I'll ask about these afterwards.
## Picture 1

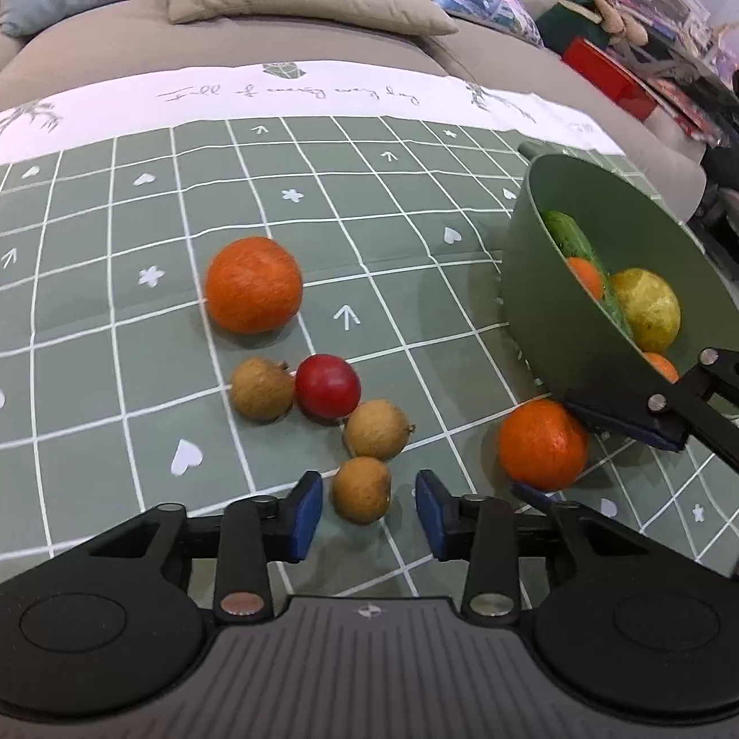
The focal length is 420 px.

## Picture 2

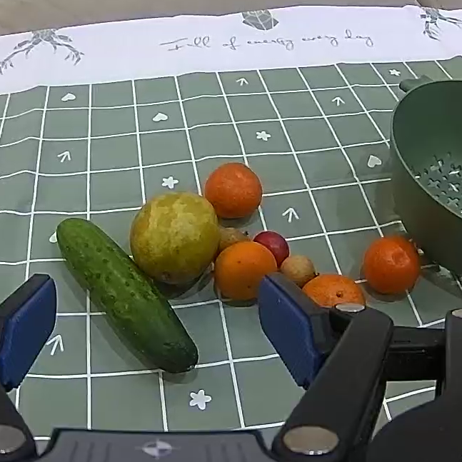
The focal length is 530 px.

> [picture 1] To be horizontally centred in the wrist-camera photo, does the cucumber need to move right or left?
left
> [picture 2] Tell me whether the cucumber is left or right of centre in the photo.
left
